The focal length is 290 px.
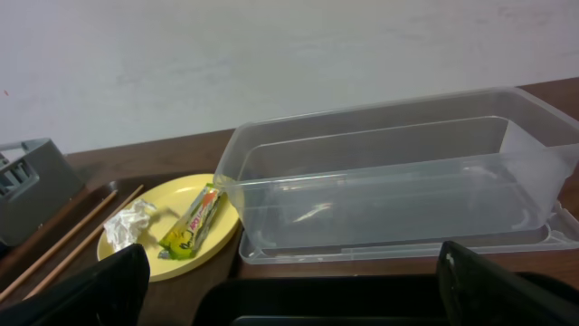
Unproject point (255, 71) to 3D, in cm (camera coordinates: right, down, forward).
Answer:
(-6.1, -17.6, 57.2)

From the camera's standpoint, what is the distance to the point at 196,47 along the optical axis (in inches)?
22.10

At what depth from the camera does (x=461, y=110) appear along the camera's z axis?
0.336 metres

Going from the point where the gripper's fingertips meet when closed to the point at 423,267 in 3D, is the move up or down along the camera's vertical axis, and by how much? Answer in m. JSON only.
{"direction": "down", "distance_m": 0.062}

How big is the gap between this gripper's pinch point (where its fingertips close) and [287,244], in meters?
0.226

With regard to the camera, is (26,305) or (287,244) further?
(287,244)

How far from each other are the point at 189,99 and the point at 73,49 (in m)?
0.247

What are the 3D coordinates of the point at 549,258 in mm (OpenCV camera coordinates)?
(223, 82, 247)

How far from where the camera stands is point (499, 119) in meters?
0.323

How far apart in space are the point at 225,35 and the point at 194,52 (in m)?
0.072

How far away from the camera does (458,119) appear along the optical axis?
1.115 feet

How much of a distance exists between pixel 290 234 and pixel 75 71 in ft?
1.972

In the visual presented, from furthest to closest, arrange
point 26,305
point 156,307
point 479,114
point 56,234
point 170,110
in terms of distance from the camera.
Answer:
point 170,110
point 56,234
point 479,114
point 156,307
point 26,305

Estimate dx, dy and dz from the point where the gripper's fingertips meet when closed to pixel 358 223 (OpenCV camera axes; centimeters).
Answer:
(7.0, 2.5, 19.1)

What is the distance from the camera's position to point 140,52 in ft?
1.889

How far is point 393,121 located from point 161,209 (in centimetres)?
33.8

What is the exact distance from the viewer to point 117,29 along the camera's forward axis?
1.832ft

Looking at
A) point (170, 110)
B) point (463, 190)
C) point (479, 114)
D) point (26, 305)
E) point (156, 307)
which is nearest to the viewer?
point (26, 305)

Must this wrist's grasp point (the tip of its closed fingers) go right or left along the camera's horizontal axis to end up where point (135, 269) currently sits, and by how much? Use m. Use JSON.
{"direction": "left", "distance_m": 0.047}

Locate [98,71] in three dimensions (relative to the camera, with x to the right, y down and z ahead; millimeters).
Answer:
(-392, -186, 604)

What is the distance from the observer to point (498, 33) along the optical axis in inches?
19.69

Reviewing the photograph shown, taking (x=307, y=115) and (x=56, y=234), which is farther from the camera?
(x=56, y=234)

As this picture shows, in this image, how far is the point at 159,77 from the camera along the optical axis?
0.598m

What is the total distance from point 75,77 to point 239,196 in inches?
22.42

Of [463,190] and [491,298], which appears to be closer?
[491,298]

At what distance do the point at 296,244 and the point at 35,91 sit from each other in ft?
2.283

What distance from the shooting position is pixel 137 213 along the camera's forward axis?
0.380 m
